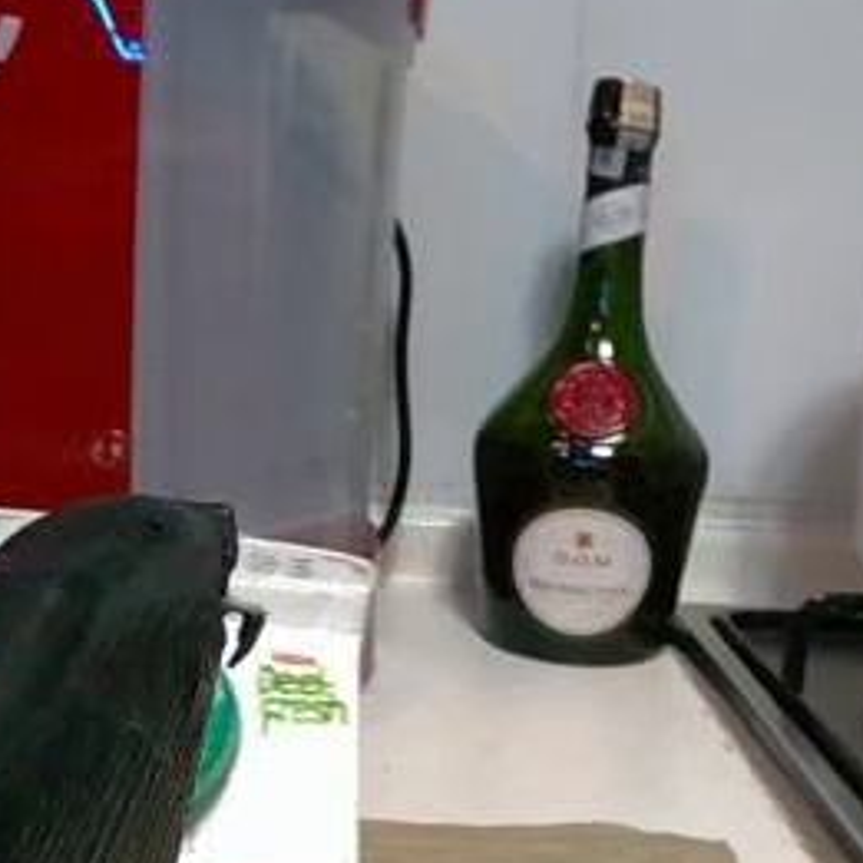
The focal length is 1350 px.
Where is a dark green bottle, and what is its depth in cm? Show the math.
Location: (586, 461)
Endpoints: (591, 90), (591, 662)
Apparent span = 662 − 90 = 572 px
Physical span ≈ 23.3 cm
Depth = focal length × physical span / apparent span = 1350 × 23.3 / 572 = 55.0 cm
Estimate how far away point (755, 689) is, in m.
0.503
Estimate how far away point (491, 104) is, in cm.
62.0
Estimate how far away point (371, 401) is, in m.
0.479
